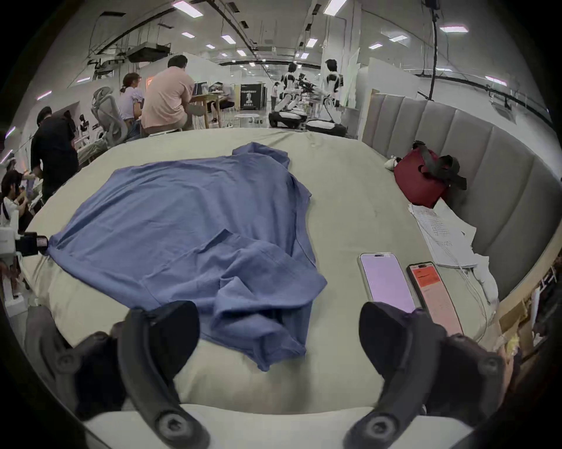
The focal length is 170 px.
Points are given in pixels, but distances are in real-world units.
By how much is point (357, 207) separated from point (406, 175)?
285 millimetres

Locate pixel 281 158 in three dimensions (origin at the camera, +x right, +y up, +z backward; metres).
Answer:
(0.000, 0.192, -0.457)

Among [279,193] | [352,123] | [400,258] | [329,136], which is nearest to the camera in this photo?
[400,258]

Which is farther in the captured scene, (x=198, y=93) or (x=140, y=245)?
(x=198, y=93)

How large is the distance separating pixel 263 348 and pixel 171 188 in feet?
1.221

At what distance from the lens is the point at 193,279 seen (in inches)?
7.11

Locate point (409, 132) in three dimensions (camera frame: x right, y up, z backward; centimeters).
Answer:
(54.4, 38.8, -49.3)

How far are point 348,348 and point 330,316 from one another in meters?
0.045

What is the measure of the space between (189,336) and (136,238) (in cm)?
24.5

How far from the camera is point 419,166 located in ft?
1.227

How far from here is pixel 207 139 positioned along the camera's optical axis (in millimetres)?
669

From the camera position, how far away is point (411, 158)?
0.423 m

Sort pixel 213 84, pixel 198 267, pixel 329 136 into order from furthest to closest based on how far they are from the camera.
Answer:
pixel 213 84
pixel 329 136
pixel 198 267

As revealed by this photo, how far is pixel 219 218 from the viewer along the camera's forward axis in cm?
26.6

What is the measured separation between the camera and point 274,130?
87.0 centimetres

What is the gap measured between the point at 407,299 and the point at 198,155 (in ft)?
2.198

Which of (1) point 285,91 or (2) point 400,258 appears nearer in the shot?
(2) point 400,258

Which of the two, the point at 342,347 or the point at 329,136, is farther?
the point at 329,136

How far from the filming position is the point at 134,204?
277 mm

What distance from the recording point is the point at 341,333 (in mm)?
154

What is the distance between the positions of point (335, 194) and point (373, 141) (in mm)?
711

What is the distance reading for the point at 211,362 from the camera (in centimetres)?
12.1

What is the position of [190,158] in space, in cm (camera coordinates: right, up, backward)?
(-30.5, 22.4, -48.1)
